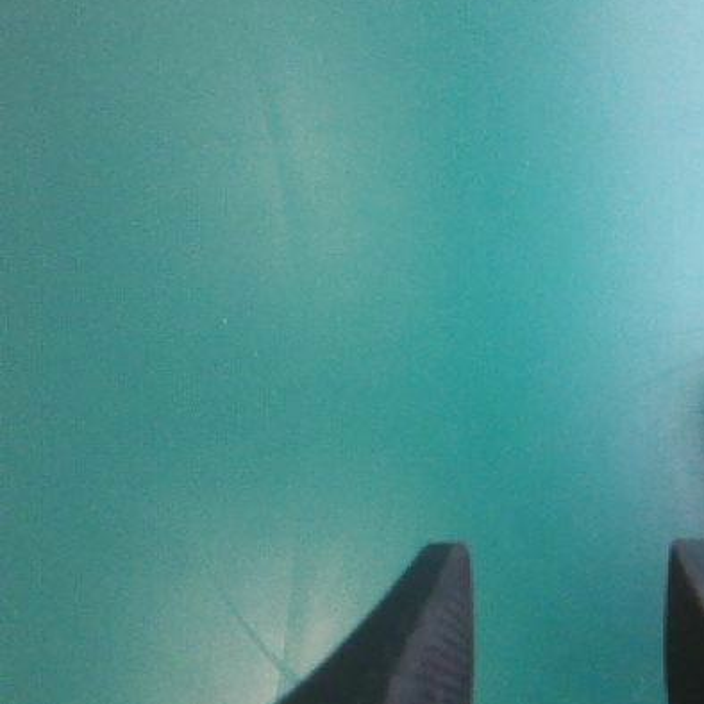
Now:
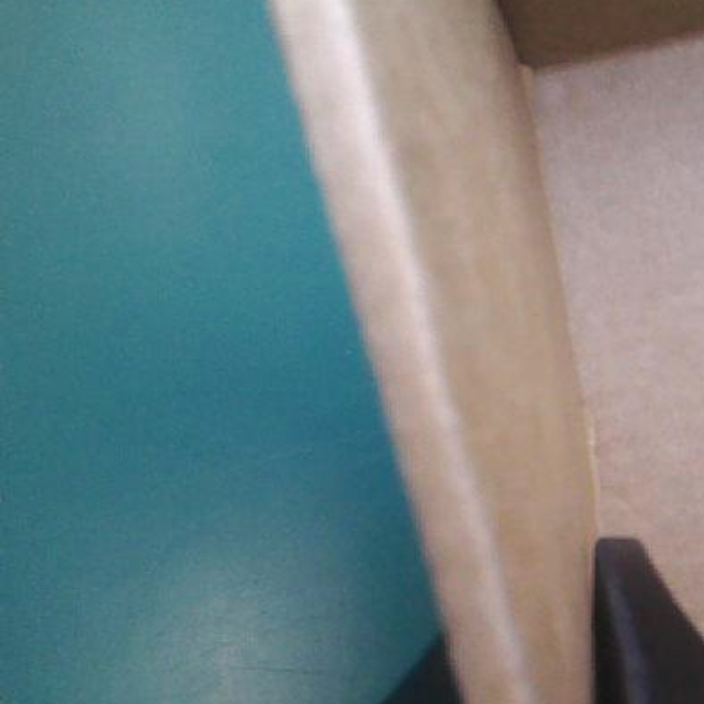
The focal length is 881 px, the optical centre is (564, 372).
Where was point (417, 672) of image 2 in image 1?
on the gripper
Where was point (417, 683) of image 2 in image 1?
on the gripper
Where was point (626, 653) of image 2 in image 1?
on the gripper
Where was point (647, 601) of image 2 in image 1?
on the gripper
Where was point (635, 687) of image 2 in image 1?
on the gripper
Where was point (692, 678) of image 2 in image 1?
on the gripper
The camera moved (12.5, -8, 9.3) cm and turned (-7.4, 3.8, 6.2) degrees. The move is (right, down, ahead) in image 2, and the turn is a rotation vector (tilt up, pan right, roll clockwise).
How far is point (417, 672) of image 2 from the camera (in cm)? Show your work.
Match in image 1: it moves with the camera, so can't triangulate
Depth by eye ≈ 8.4 cm
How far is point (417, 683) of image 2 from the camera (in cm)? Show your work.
Match in image 1: it moves with the camera, so can't triangulate
Depth by eye ≈ 8.2 cm
